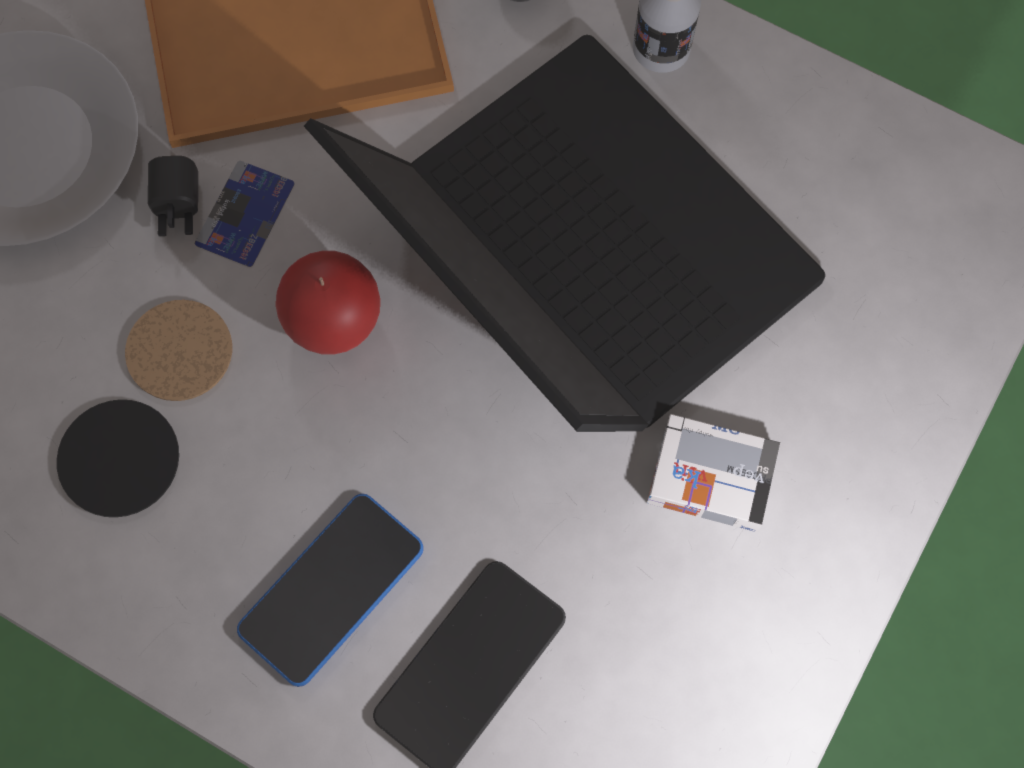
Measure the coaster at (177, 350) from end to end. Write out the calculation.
True span ≈ 8.6 cm
Opposite edges: (125, 350), (231, 350)
Span in the image = 231 − 125 = 106 px
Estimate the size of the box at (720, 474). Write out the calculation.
True span ≈ 8.8 cm
Opposite edges: (658, 458), (769, 487)
Span in the image = √((769 − 658)² + (487 − 458)²) = 115 px
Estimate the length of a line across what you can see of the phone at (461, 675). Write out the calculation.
True span ≈ 15.3 cm
Opposite edges: (407, 748), (531, 585)
Span in the image = √((531 − 407)² + (748 − 585)²) = 205 px
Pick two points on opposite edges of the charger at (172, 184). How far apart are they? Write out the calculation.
True span ≈ 6.0 cm
Opposite edges: (172, 156), (172, 227)
Span in the image = 227 − 156 = 71 px
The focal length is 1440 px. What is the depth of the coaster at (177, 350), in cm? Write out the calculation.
Depth = focal length × true span / span in the image = 1440 × 8.6 / 106 = 116.8 cm
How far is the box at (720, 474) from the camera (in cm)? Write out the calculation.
Depth = focal length × true span / span in the image = 1440 × 8.8 / 115 = 110.2 cm
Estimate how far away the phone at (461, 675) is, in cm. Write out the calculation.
Depth = focal length × true span / span in the image = 1440 × 15.3 / 205 = 107.5 cm
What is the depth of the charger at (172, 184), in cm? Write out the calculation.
Depth = focal length × true span / span in the image = 1440 × 6.0 / 71 = 121.7 cm
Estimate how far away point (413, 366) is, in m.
1.168
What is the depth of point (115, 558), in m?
1.117
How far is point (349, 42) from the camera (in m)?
1.261
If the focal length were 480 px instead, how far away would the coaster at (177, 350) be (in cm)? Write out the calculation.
Depth = focal length × true span / span in the image = 480 × 8.6 / 106 = 38.9 cm
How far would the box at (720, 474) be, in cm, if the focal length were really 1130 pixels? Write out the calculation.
Depth = focal length × true span / span in the image = 1130 × 8.8 / 115 = 86.5 cm
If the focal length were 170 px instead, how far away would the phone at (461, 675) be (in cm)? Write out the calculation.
Depth = focal length × true span / span in the image = 170 × 15.3 / 205 = 12.7 cm
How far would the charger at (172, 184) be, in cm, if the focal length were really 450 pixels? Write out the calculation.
Depth = focal length × true span / span in the image = 450 × 6.0 / 71 = 38.0 cm
